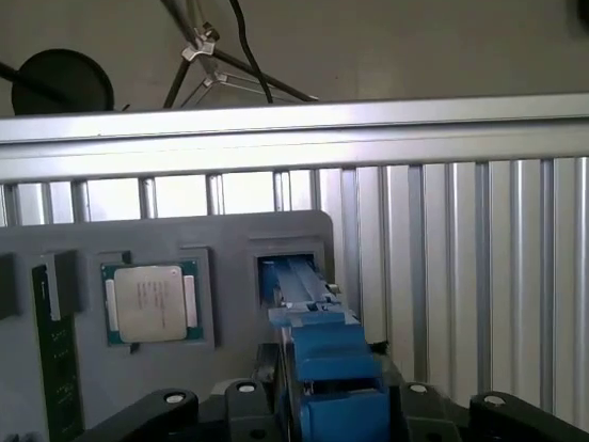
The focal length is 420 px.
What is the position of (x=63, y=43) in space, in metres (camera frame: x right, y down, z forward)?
(-0.556, -0.428, 1.008)

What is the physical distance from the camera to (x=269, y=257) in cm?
23.4

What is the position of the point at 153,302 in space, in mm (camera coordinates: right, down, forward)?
(-78, 45, 230)

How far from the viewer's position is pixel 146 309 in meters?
0.230

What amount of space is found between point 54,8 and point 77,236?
40.54 inches

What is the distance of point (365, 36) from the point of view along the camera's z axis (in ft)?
3.442

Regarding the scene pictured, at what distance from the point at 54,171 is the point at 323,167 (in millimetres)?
159

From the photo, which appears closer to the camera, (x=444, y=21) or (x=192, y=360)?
(x=192, y=360)

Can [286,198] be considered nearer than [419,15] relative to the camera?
Yes

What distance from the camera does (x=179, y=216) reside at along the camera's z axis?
0.816 feet

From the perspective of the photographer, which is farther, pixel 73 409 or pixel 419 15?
pixel 419 15

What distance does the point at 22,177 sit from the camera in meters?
0.244

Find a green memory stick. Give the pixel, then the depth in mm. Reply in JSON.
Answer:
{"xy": [54, 364], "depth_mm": 225}

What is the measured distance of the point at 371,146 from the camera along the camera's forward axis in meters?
0.254

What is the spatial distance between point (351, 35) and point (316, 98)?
206 millimetres

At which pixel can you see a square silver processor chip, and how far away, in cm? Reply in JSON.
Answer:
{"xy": [150, 302], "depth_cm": 23.0}

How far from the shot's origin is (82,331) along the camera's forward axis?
0.238m

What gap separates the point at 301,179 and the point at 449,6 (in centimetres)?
102.9

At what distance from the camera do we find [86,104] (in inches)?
38.38

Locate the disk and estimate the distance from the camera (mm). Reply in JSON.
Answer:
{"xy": [315, 332], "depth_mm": 121}
